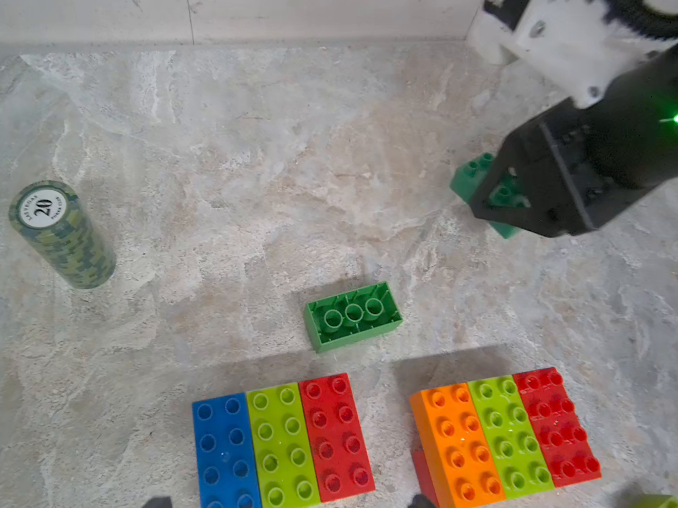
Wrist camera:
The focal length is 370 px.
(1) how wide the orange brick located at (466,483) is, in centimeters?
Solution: 3.6
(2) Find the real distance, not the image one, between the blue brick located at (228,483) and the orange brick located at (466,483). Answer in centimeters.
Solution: 13.0
